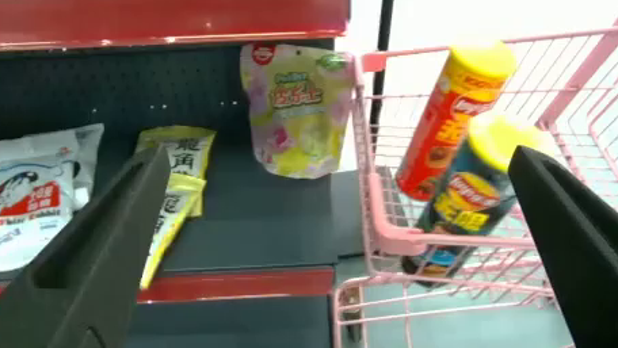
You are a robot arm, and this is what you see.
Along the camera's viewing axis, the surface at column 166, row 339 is 99.0 centimeters out.
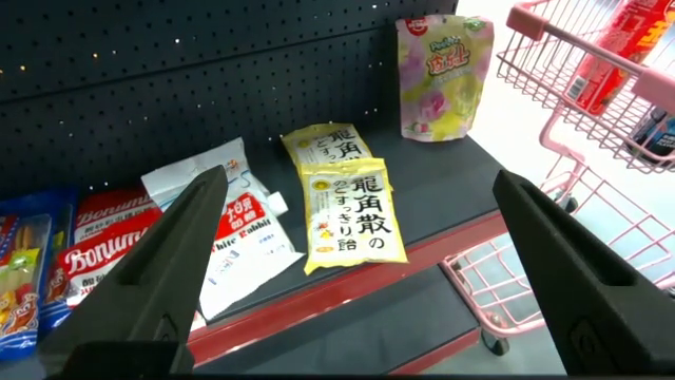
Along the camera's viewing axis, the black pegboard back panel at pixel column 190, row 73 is 49.7 centimeters out.
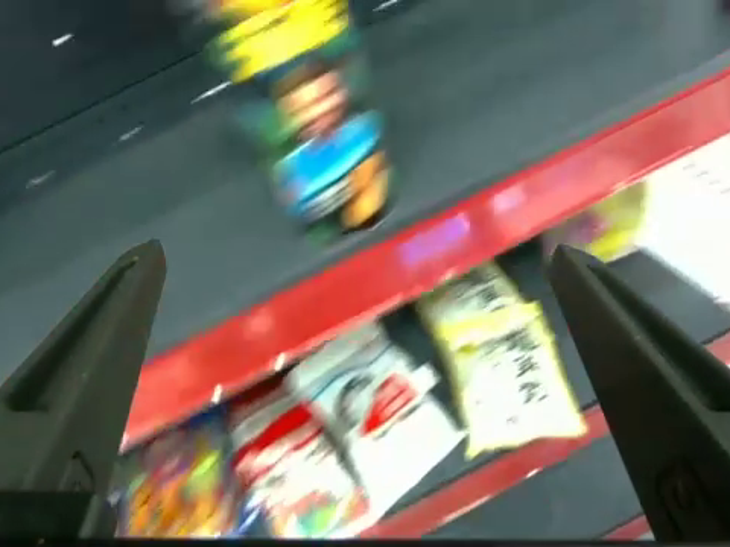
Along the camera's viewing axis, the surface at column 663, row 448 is 8.8 centimeters out.
